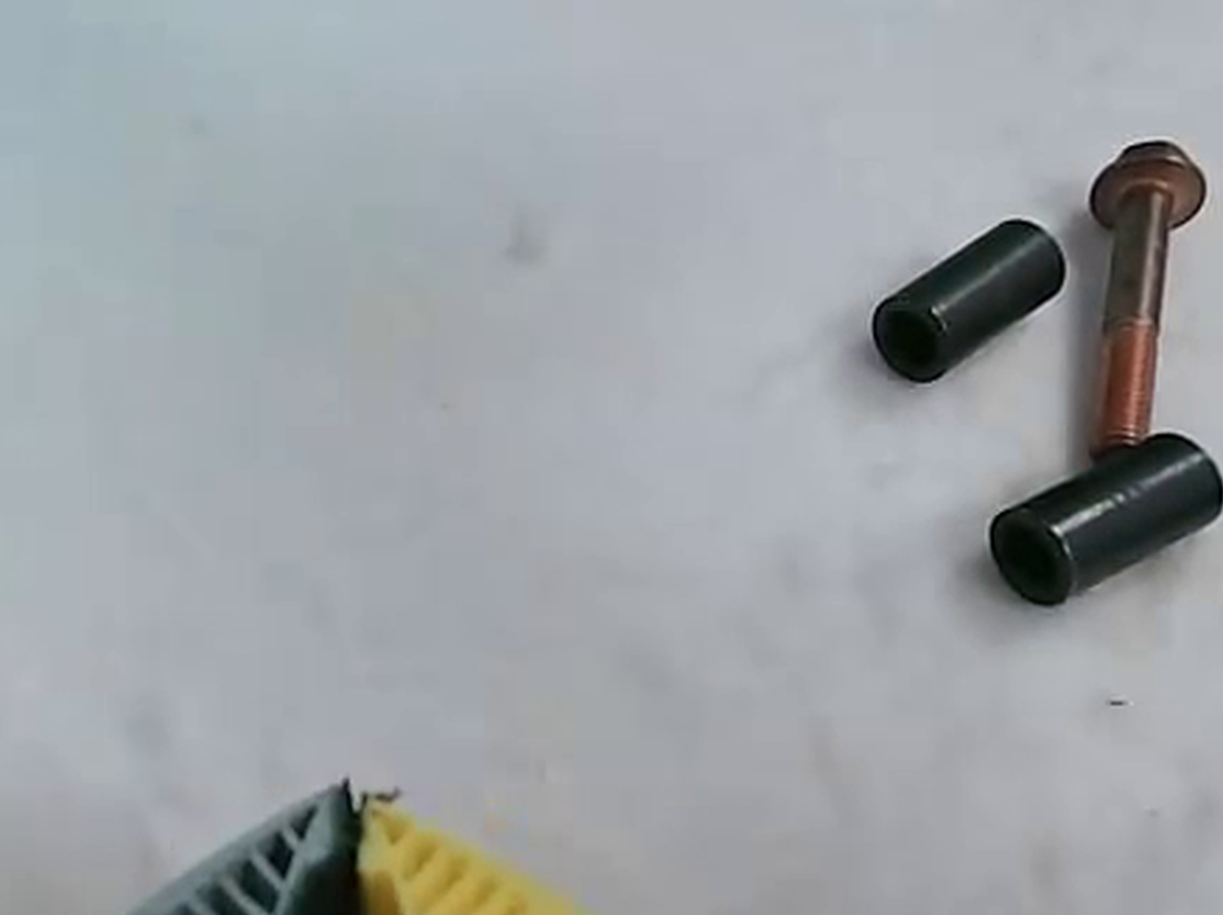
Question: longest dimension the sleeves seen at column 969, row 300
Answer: Estimated 37mm.

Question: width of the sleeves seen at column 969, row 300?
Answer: Around 17mm across.

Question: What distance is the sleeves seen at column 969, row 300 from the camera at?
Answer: Estimated at 227mm.

